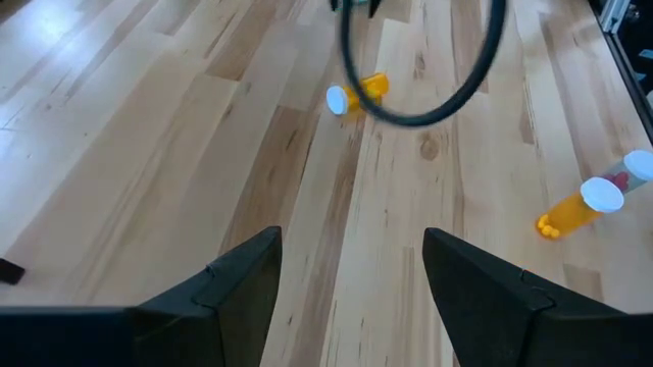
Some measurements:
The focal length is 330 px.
[INFO] end effector tip to the orange medicine bottle at (x=597, y=200) distance (inches): 9
